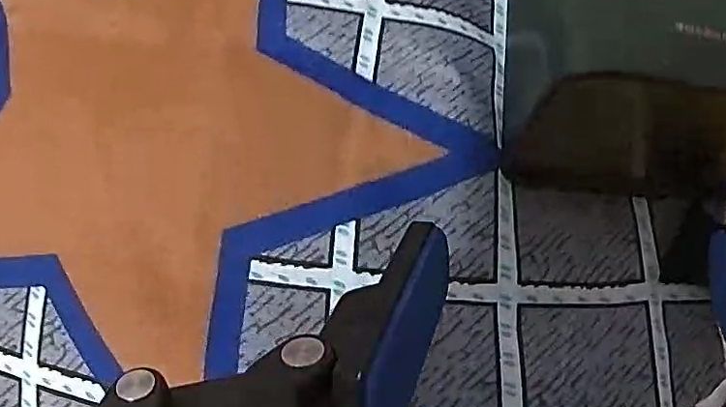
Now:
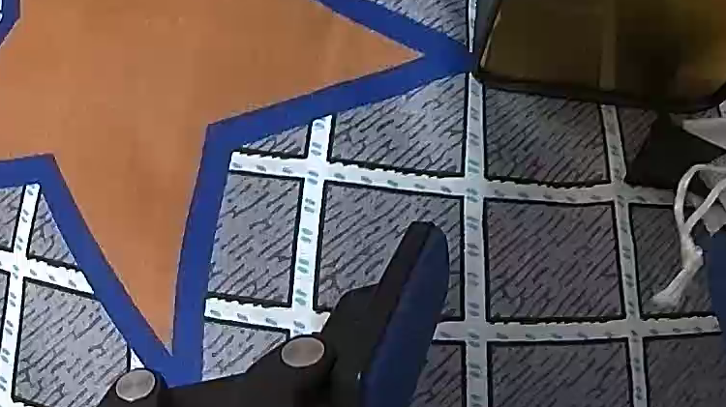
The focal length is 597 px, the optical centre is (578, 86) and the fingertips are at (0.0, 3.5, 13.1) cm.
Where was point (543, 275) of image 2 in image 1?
[580, 380]
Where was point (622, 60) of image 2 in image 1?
[654, 147]
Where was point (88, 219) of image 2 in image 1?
[101, 328]
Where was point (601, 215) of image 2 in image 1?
[635, 315]
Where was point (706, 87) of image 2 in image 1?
out of view
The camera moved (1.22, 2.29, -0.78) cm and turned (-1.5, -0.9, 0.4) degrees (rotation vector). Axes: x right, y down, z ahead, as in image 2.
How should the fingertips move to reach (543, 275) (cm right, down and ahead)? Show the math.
Same point in image 1: (580, 380)
Lens distortion: too large to triangulate
Depth ≈ 15.2 cm
Right of the camera ≈ -0.9 cm
Down from the camera ≈ 5.0 cm
Offset = (right, down, depth) - fingertips = (-0.9, 5.0, 15.2) - (0.0, 3.5, 13.1) = (-0.9, 1.5, 2.1) cm
Would the fingertips close on that exact spot? no
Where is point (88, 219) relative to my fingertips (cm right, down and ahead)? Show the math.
Same point in image 1: (101, 328)
Lens distortion: too large to triangulate
Depth ≈ 11.3 cm
Right of the camera ≈ -12.7 cm
Down from the camera ≈ 3.5 cm
Offset = (right, down, depth) - fingertips = (-12.7, 3.5, 11.3) - (0.0, 3.5, 13.1) = (-12.7, 0.0, -1.8) cm
Would the fingertips close on that exact spot? no
